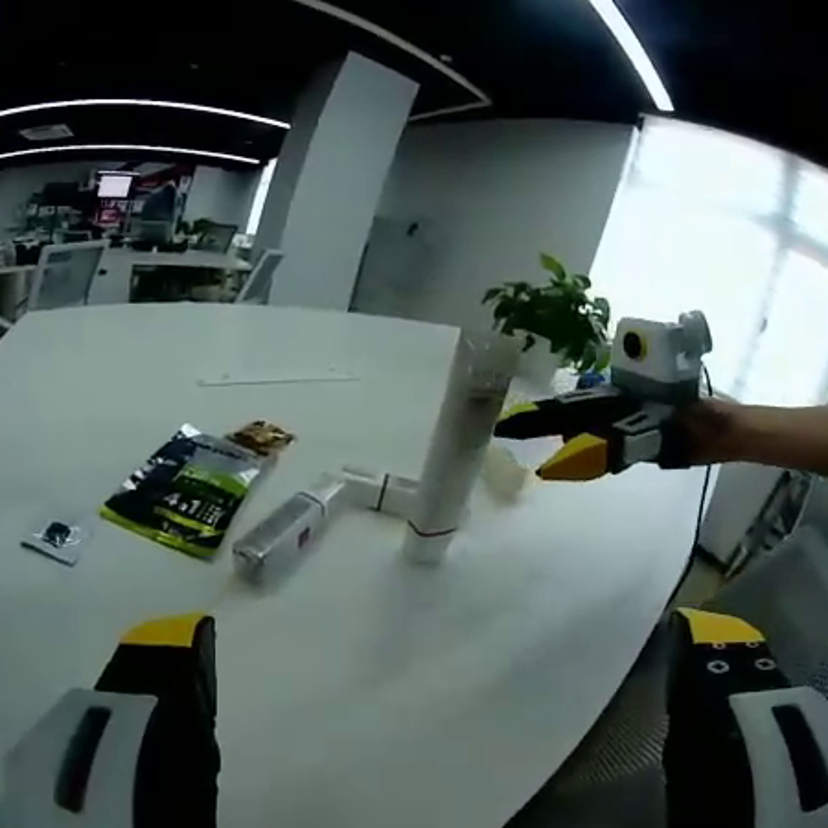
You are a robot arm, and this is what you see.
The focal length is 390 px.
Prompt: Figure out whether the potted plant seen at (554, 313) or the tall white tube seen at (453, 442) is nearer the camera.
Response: The tall white tube

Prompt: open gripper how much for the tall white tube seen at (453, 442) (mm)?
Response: 38 mm

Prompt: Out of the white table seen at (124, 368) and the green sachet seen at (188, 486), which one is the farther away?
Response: The white table

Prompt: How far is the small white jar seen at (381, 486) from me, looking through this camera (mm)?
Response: 343 mm

